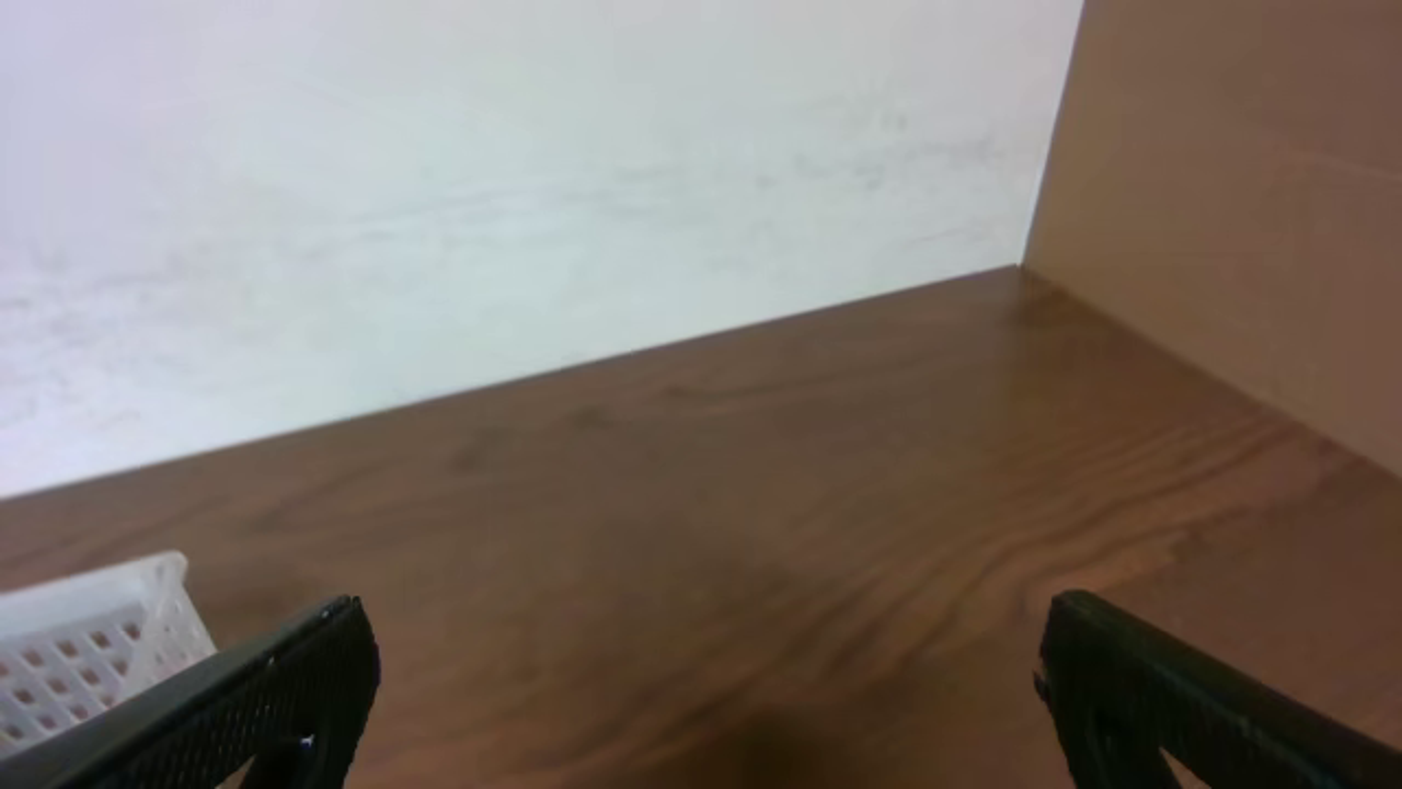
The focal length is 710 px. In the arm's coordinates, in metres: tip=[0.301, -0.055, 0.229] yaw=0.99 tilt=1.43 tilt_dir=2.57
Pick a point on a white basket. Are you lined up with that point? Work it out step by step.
White basket: at (104, 634)
Spot straight below the gripper: below the picture
Error right in the picture: about -0.293 m
Error up in the picture: about 0.152 m
Picture right, in the arm's axes = (cos(yaw), sin(yaw)) = (cos(0.99), sin(0.99)) = (0.549, 0.836)
Picture up, in the arm's axes = (-sin(yaw), cos(yaw)) = (-0.836, 0.549)
Move = error right * picture right + error up * picture up = -0.293 * (0.549, 0.836) + 0.152 * (-0.836, 0.549) = (-0.288, -0.161) m
Target = tip + move = (0.301, -0.055) + (-0.288, -0.161) = (0.013, -0.216) m
Distance to move = sqrt((-0.288)^2 + (-0.161)^2) = 0.330 m
Lined up (within 0.02 m)? 0.330 >= 0.02, so no
